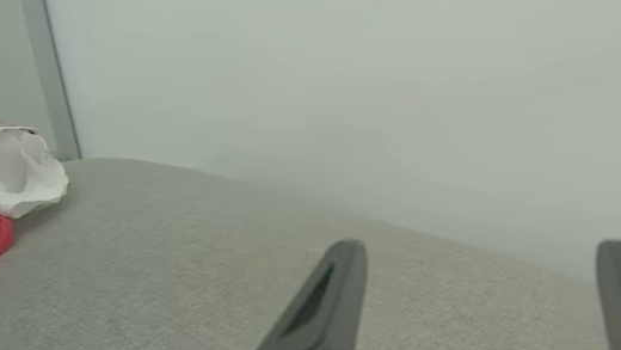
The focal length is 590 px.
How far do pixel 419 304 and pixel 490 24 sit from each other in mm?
307

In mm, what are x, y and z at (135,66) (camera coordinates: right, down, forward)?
(-237, -151, 926)

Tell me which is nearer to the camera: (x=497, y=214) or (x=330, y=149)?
(x=497, y=214)

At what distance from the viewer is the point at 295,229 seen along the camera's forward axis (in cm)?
47.2

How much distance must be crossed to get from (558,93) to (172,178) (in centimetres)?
37.0

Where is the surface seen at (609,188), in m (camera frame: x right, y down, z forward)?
(0.270, 0.009, 0.490)

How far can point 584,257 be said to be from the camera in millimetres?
523

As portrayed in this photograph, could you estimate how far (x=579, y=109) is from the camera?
49.2 cm

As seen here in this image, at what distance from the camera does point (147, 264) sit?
1.366ft

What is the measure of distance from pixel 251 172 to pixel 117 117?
28.2cm

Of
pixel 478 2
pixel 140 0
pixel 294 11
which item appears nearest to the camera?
pixel 478 2

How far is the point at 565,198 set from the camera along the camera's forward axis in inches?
20.61

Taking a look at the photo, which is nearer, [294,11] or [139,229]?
[139,229]

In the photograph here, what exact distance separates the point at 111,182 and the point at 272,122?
0.750 feet

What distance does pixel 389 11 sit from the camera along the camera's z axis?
1.991ft

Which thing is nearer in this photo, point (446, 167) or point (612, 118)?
point (612, 118)

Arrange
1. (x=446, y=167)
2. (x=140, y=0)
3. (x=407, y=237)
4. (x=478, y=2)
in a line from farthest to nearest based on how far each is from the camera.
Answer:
(x=140, y=0) > (x=446, y=167) > (x=478, y=2) > (x=407, y=237)

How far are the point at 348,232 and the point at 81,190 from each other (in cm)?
24.9

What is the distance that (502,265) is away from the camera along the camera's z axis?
0.404 m

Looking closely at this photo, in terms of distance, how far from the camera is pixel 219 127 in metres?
0.842

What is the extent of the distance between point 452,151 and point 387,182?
0.098 m

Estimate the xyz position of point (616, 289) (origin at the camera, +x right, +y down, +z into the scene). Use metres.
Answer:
(0.047, 0.018, 0.082)

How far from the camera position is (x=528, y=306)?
1.108 ft
